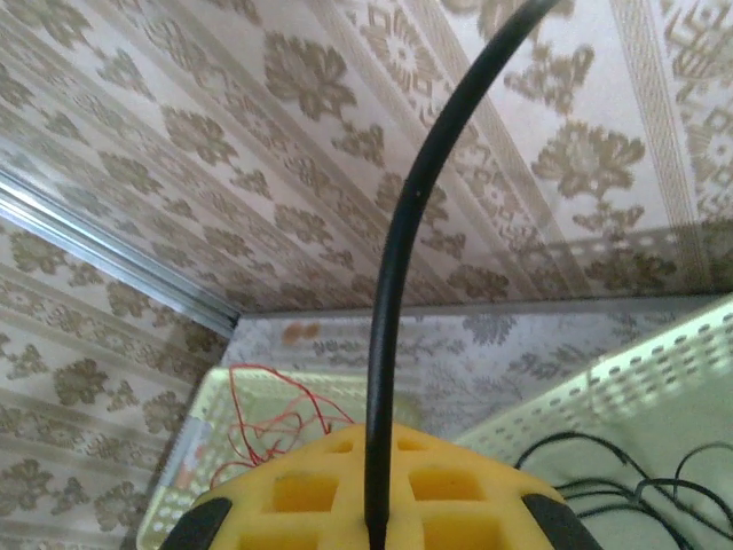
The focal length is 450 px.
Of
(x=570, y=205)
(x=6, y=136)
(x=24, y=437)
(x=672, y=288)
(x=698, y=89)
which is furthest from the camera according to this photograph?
(x=24, y=437)

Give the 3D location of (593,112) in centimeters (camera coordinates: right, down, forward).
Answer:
(13.2, -9.5, 26.1)

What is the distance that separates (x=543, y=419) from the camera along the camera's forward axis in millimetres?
327

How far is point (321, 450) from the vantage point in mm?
77

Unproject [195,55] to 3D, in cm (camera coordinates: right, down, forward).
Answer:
(-12.2, -15.3, 30.9)

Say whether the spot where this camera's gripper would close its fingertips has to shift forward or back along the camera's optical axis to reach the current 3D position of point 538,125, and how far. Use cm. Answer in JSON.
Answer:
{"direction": "forward", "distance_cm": 18.7}

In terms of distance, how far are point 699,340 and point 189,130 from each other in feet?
1.38

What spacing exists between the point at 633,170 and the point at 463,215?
133 millimetres

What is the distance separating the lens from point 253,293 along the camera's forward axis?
70.6 cm

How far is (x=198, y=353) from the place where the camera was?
0.78 m

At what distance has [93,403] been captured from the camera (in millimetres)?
644

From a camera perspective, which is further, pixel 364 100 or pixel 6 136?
pixel 6 136

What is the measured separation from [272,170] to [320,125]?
86 millimetres

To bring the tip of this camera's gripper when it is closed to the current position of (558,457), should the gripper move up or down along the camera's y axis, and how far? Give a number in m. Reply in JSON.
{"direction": "down", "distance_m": 0.110}

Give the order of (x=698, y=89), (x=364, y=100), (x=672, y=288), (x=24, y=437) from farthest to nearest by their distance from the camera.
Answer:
(x=24, y=437) → (x=672, y=288) → (x=364, y=100) → (x=698, y=89)

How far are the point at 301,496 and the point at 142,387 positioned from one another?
2.394 ft

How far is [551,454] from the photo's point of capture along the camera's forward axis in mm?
357

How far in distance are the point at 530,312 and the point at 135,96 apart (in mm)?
409

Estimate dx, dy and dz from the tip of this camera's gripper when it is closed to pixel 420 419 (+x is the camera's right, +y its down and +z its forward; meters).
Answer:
(0.050, 0.110, 0.355)

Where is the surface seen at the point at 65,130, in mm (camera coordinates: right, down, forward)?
(-302, -143, 439)

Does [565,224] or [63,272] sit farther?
[63,272]

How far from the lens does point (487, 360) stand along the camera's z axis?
0.44 m

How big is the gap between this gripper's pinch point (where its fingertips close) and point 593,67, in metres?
0.24

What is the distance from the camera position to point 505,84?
0.26 meters

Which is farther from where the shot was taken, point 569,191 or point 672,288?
point 672,288

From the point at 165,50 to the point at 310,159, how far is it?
130mm

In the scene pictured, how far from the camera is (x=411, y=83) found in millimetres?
280
